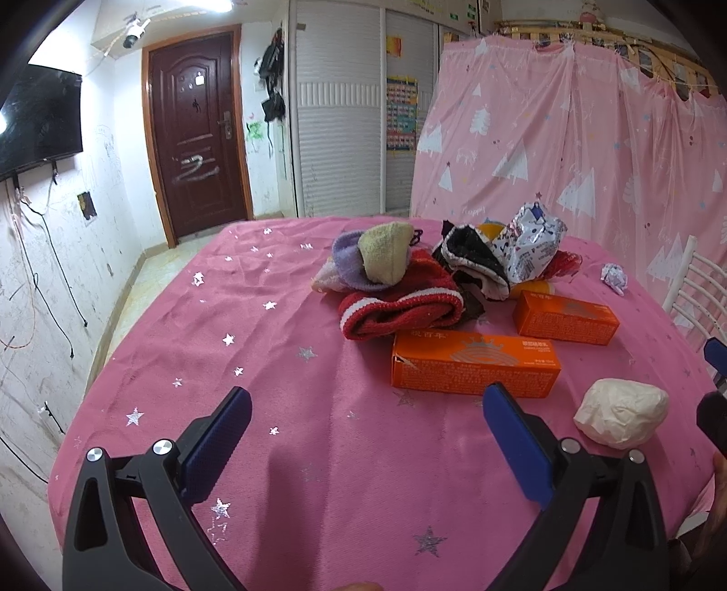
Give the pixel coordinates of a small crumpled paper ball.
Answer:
(614,277)

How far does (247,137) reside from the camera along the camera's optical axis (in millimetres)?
1936

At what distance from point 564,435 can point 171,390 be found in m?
0.23

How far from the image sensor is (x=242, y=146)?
1.97m

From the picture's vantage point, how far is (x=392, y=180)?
87.31 inches

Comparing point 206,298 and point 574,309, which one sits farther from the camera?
point 206,298

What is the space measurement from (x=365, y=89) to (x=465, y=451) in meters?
2.29

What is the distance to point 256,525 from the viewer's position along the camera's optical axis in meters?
0.08

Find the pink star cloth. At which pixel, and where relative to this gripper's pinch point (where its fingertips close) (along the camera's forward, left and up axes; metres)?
[273, 355], offset (0.033, 0.056, 0.007)

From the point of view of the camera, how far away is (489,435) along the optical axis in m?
0.12

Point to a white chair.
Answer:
[700, 291]

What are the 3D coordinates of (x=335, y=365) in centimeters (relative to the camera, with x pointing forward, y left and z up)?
(15.8, 1.7, -3.2)

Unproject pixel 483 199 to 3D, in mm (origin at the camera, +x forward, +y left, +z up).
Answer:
(1295, -623, 580)

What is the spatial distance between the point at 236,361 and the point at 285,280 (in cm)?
9.2

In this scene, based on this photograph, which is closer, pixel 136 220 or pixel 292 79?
pixel 292 79

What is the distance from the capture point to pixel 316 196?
2005 millimetres

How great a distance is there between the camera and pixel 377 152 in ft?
6.56

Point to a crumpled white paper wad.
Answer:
[621, 418]

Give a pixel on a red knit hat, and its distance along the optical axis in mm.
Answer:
[400,314], 141 mm

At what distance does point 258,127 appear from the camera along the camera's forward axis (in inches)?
75.16

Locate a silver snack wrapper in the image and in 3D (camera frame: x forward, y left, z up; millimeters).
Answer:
(530,248), at (164, -113, 42)

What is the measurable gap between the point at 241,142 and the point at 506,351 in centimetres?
260.5

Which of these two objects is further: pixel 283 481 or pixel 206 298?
pixel 206 298
